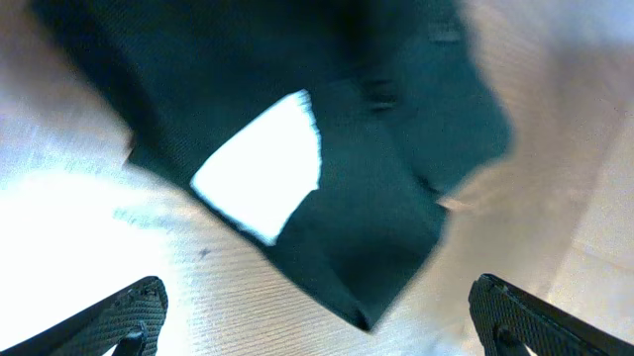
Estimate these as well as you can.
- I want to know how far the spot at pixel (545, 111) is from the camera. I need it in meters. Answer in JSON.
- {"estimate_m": 0.404}
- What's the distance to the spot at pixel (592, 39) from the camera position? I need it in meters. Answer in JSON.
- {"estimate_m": 0.421}
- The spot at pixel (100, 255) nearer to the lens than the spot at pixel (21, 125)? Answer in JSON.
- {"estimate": false}
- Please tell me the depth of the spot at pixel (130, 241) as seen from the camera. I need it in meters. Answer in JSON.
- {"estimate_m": 0.161}
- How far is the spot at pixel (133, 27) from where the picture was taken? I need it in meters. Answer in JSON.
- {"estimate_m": 0.130}
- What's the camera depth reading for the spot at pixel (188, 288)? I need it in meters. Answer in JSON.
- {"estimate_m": 0.188}
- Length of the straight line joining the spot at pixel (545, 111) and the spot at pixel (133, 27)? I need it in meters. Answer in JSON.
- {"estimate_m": 0.456}
